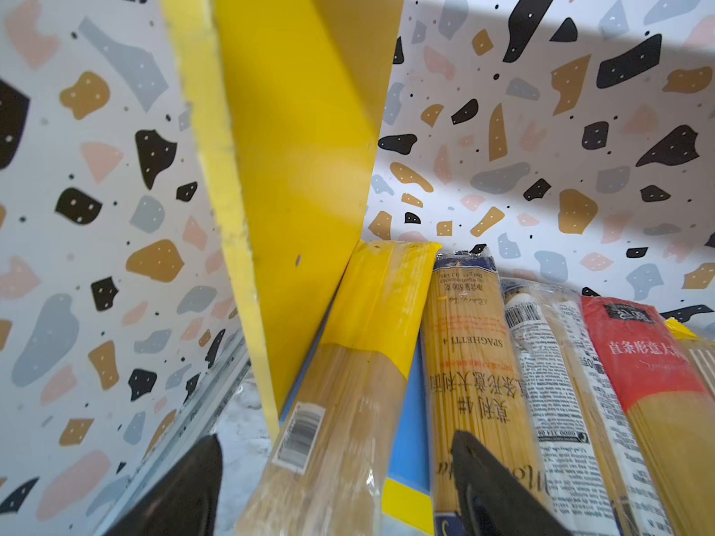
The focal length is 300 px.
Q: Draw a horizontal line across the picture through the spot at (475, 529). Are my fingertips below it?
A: No.
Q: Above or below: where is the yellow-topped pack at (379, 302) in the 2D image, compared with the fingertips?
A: Above.
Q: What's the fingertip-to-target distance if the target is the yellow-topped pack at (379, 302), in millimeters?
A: 173 mm.
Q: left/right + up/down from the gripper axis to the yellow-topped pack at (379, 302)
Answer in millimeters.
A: 38 mm right and 45 mm down.
